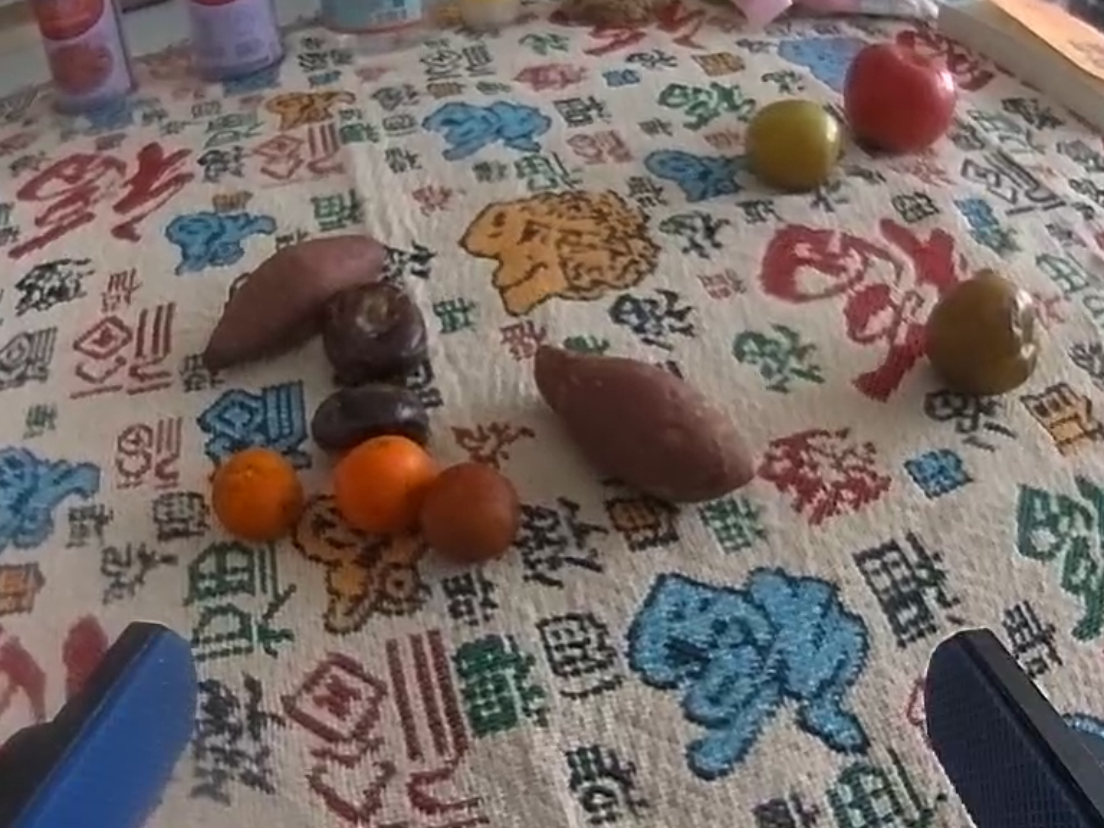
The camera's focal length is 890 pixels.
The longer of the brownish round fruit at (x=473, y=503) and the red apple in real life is the red apple.
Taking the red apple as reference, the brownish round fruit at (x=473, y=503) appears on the left side in the photo.
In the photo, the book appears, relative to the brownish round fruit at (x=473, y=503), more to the right.
